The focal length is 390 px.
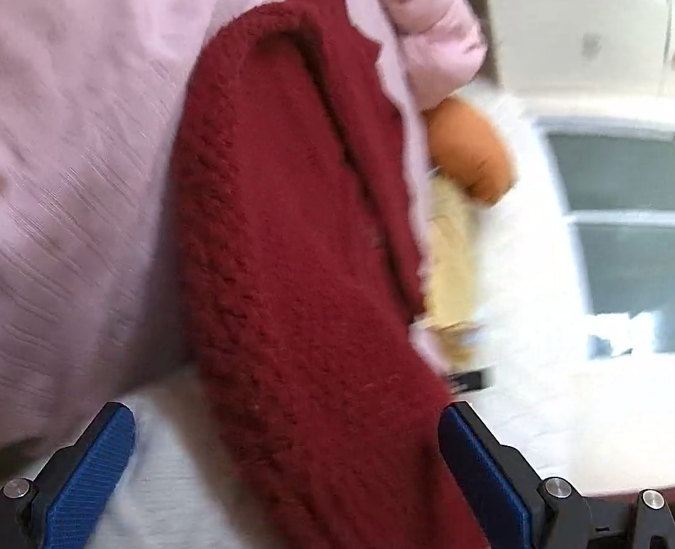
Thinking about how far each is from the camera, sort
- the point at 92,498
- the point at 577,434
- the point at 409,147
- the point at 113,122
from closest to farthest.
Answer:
the point at 92,498, the point at 113,122, the point at 409,147, the point at 577,434

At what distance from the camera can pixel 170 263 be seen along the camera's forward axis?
13.2cm

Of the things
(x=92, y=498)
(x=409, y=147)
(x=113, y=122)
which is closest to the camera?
(x=92, y=498)

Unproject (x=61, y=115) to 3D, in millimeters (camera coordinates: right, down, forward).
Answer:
(-73, -46, 79)

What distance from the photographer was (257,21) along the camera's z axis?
0.560 ft

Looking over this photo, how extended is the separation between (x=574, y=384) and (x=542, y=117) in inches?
51.88

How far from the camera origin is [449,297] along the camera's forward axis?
0.986 metres

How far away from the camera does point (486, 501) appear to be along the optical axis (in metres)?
0.077

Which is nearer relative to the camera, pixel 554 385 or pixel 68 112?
pixel 68 112

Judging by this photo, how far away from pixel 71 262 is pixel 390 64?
2.642 feet

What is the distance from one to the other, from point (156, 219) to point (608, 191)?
1.881 metres

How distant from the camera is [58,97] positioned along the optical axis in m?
0.077

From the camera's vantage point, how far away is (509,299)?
4.171 feet

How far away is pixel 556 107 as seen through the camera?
65.27 inches

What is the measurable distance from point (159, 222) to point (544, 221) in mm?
1552

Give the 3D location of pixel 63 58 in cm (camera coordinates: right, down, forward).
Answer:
(-7.3, -6.3, 7.6)

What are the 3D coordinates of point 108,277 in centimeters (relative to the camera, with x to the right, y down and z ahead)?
(-7.0, 0.0, 10.4)

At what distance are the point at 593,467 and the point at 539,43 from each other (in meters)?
1.803

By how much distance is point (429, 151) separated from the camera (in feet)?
3.731

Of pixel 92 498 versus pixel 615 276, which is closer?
pixel 92 498

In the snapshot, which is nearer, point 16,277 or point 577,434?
point 16,277

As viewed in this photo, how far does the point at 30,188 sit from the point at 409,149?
0.830 meters

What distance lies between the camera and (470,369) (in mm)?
1160
